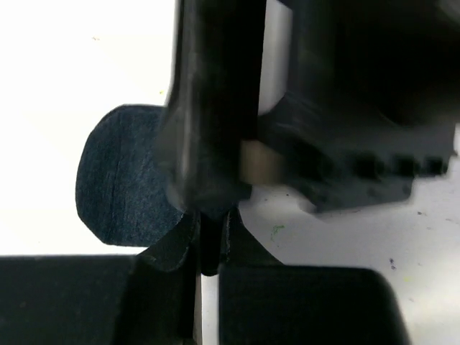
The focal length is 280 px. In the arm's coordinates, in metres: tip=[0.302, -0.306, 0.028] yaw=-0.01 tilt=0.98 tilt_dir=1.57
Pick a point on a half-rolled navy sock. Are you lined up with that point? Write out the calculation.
Half-rolled navy sock: pixel (123, 206)
Spot straight below the gripper: (219, 207)
Gap right in the picture ≈ -0.056 m
Gap up in the picture ≈ -0.001 m
Picture right, in the arm's axes = (cos(yaw), sin(yaw)) = (cos(-0.01), sin(-0.01)) = (1.000, -0.010)
Picture up, in the arm's axes = (-sin(yaw), cos(yaw)) = (0.010, 1.000)
Move = gap right * picture right + gap up * picture up = -0.056 * (1.000, -0.010) + (-0.001) * (0.010, 1.000) = (-0.056, 0.000) m
New position = tip + move = (0.302, -0.306) + (-0.056, 0.000) = (0.246, -0.306) m
Distance to move = sqrt((-0.056)^2 + 0.000^2) = 0.056 m
Lined up (within 0.02 m)? 0.056 >= 0.02, so no
